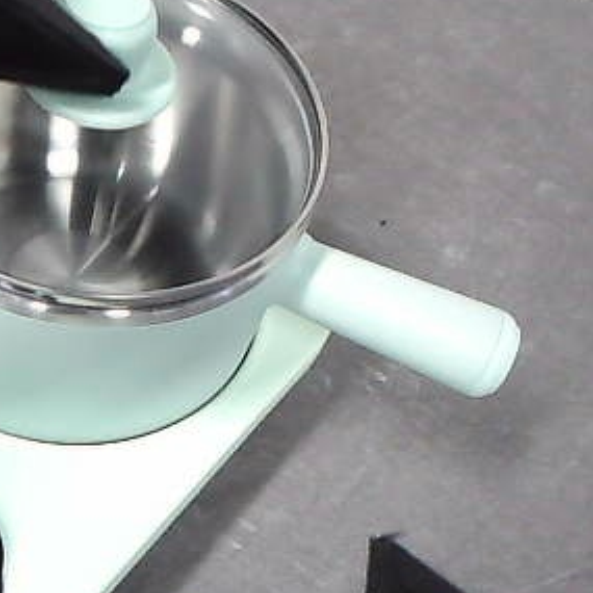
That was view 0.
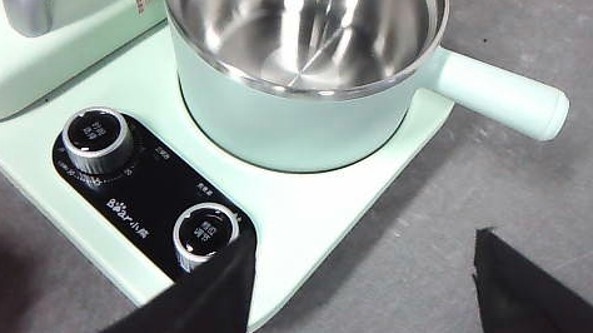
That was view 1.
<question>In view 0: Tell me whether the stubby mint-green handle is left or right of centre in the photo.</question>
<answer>right</answer>
